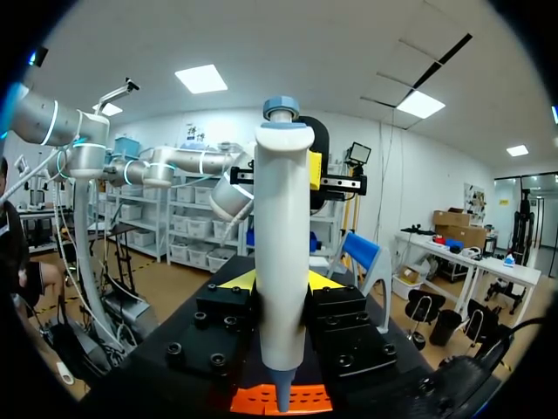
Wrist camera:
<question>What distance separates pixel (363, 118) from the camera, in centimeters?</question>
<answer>267.4</answer>
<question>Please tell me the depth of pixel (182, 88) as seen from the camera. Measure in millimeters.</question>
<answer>2051</answer>
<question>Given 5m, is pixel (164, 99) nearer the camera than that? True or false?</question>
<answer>true</answer>
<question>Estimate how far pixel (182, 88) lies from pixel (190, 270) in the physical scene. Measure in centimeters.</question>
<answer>268.4</answer>
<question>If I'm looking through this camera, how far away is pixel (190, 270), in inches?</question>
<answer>89.5</answer>
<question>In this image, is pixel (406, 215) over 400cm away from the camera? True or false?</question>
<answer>false</answer>
